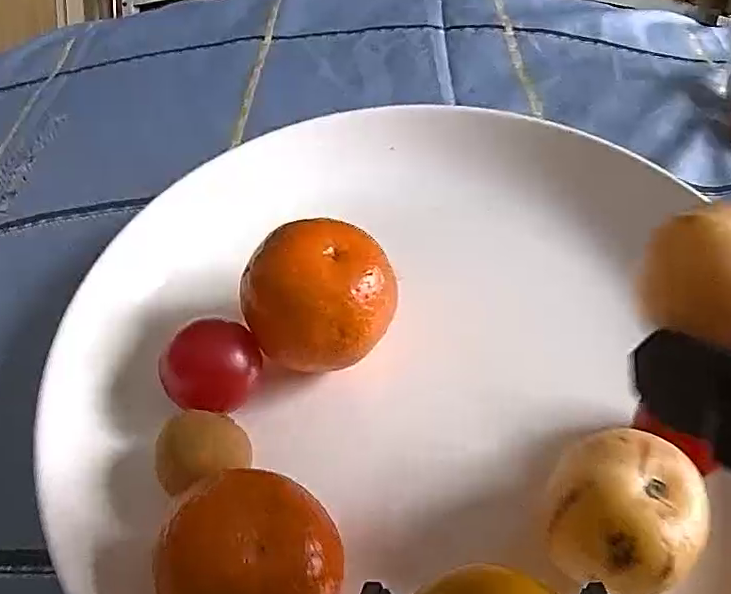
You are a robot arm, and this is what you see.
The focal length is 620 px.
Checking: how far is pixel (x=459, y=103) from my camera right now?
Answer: The depth is 325 mm.
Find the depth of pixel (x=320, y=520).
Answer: It's 134 mm away.
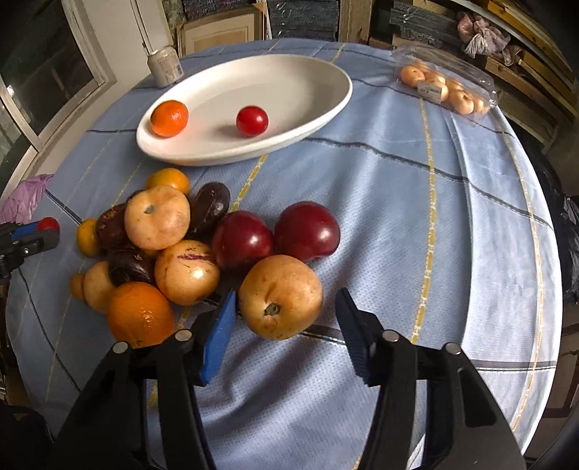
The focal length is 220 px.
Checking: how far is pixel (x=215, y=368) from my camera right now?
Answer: The depth is 70 mm.
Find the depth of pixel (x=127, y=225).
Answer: It's 112 mm away.
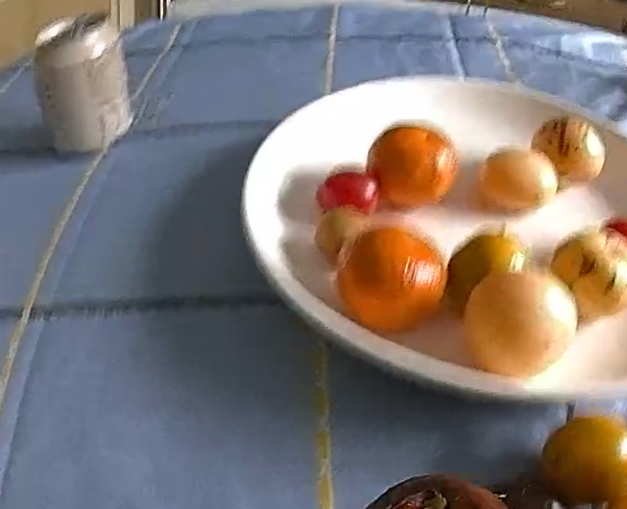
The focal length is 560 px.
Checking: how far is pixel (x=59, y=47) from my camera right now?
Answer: The depth is 322 mm.
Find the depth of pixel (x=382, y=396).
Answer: It's 223 mm away.
